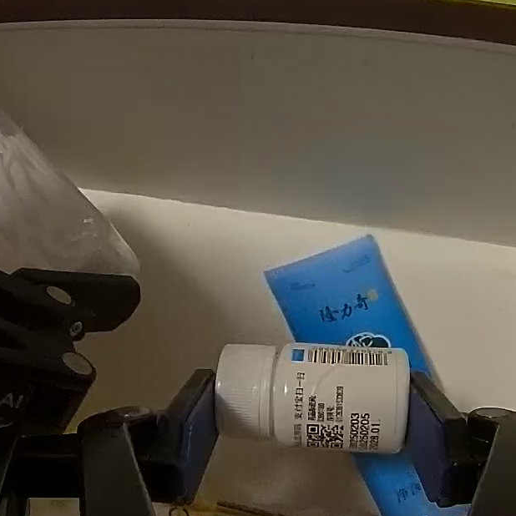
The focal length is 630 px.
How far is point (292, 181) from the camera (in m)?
0.233
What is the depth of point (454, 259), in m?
0.237
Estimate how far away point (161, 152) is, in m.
0.235
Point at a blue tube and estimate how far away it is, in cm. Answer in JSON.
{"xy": [354, 319], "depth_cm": 22.4}
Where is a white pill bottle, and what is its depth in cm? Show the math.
Position in the image: (316, 398)
Edge pixels: (214, 390), (409, 402)
Span in the image = √((409 − 214)² + (402 − 390)²) = 195 px
True span ≈ 4.0 cm
Depth = focal length × true span / span in the image = 630 × 4.0 / 195 = 12.9 cm
